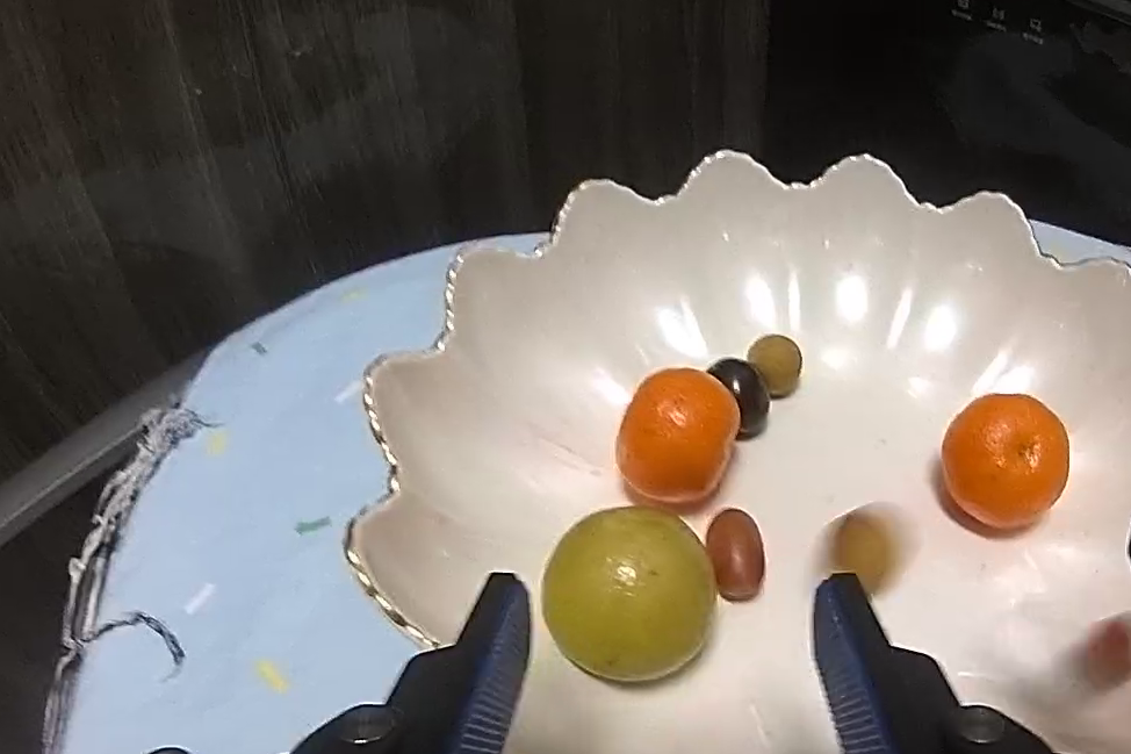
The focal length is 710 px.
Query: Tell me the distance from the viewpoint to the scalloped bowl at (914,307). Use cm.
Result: Around 28.8 centimeters
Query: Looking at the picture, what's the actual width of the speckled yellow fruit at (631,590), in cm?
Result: Around 4.6 centimeters
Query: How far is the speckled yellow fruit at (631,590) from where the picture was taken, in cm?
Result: Around 17.5 centimeters
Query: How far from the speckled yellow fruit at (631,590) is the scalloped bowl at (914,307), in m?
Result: Around 0.183 meters
